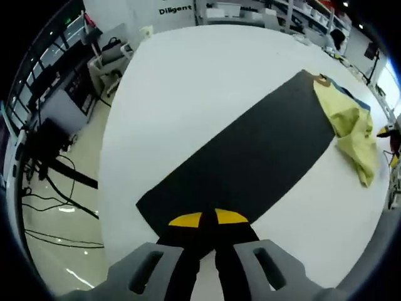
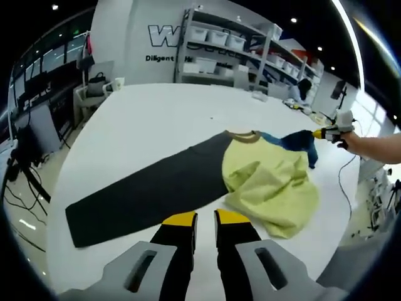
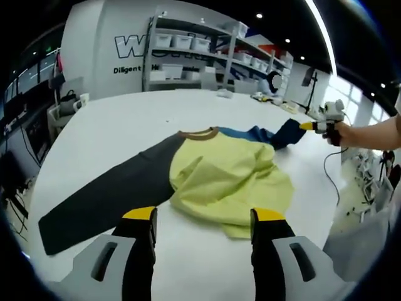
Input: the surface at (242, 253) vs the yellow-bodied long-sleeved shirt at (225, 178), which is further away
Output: yellow-bodied long-sleeved shirt at (225, 178)
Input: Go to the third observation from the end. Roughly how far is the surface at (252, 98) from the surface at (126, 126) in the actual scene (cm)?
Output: 21.3
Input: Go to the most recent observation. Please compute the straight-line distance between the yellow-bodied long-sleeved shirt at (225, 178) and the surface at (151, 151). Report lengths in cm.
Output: 19.6
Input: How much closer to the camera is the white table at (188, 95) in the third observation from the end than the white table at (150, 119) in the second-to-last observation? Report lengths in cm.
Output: 20.8
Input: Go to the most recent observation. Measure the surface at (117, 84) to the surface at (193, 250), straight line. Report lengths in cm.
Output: 268.2
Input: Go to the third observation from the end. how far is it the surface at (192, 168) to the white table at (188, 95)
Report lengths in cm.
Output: 12.8
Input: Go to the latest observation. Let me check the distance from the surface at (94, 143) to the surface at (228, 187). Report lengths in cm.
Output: 38.3
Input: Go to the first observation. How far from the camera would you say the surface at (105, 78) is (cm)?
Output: 152.6
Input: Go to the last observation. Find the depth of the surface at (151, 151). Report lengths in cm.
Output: 31.1
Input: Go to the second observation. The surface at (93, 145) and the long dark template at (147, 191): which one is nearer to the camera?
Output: long dark template at (147, 191)
